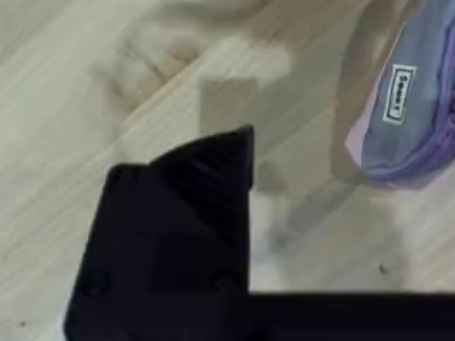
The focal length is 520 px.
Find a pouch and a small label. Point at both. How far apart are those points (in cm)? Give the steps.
Pouch: at (418, 124), depth ≈ 32.6 cm
Small label: at (403, 71), depth ≈ 34.3 cm
Difference across the image ≈ 3.5 cm
Depth difference = 34.3 - 32.6 = 1.7 cm
Distance = √(difference across the image² + depth difference²) = √(3.5² + 1.7²) = 3.9 cm
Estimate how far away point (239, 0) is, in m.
0.395
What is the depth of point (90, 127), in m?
0.404
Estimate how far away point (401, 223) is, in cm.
41.0
